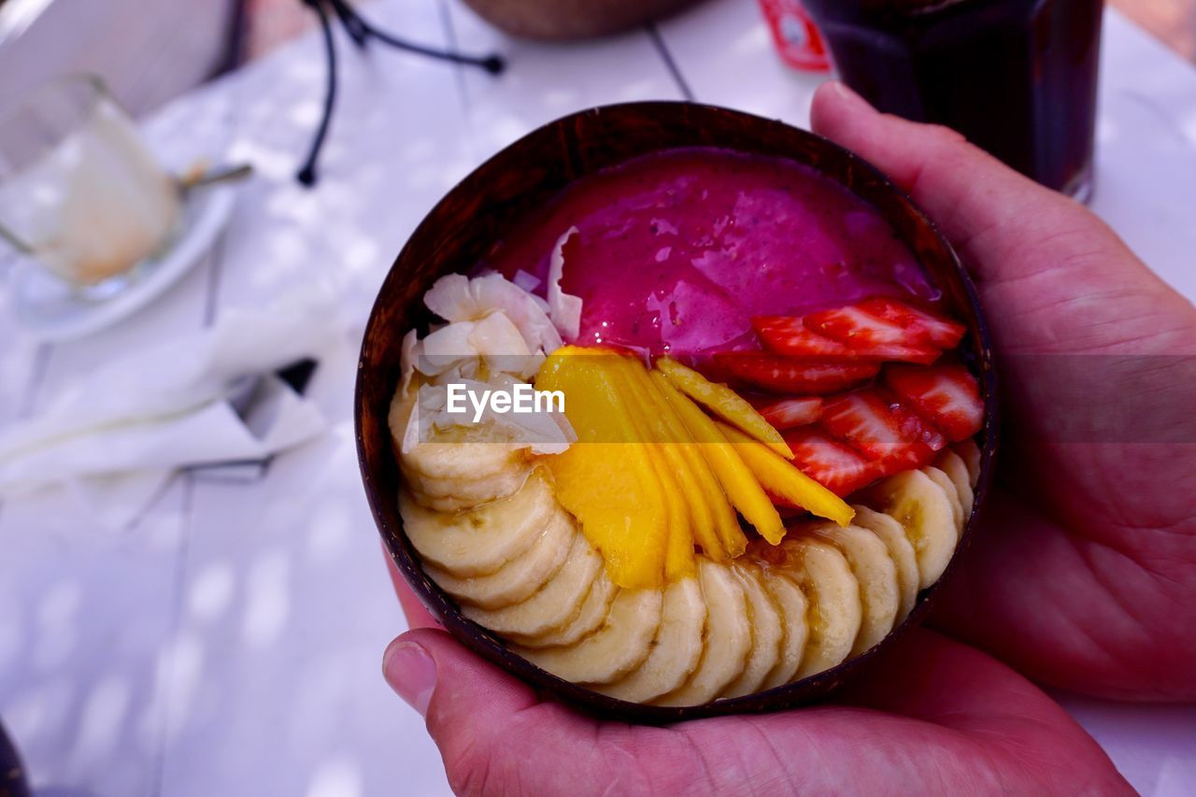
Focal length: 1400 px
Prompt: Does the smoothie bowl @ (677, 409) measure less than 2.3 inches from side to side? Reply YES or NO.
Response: NO.

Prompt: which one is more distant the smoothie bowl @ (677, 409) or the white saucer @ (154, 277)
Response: The white saucer.

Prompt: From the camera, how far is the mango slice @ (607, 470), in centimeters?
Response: 28.4 centimeters.

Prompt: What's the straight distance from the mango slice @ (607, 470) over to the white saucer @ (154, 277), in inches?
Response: 10.3 inches.

